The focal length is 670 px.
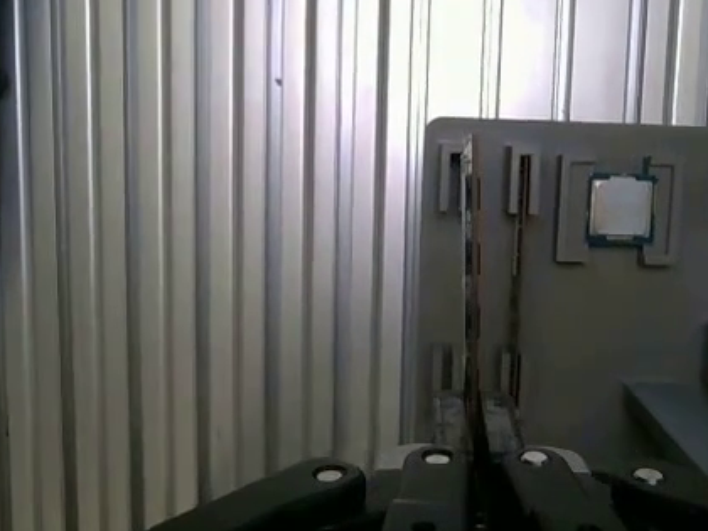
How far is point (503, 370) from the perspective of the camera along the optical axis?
354 millimetres

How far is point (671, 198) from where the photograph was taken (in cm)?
33.3

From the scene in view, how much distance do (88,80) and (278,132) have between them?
10.8cm

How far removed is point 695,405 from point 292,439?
222 mm

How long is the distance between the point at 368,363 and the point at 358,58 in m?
0.169

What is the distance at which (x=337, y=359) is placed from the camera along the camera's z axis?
0.385 metres

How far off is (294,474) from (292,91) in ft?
0.926

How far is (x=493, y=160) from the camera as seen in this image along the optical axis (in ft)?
1.143

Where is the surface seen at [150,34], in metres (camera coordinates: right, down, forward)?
(-0.110, -0.126, 0.369)

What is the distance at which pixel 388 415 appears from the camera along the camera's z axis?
1.260 ft

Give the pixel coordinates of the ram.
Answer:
(469, 272)

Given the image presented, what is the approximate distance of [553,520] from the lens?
3.67 inches

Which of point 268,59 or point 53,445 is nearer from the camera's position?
point 268,59

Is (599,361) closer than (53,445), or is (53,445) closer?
(599,361)

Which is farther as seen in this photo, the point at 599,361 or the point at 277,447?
the point at 277,447

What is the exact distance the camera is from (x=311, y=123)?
0.367 meters

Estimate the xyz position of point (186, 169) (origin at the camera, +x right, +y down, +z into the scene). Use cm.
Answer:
(-9.2, -5.3, 37.7)

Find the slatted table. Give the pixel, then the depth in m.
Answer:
[219, 167], 0.375 m

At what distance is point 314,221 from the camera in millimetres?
373
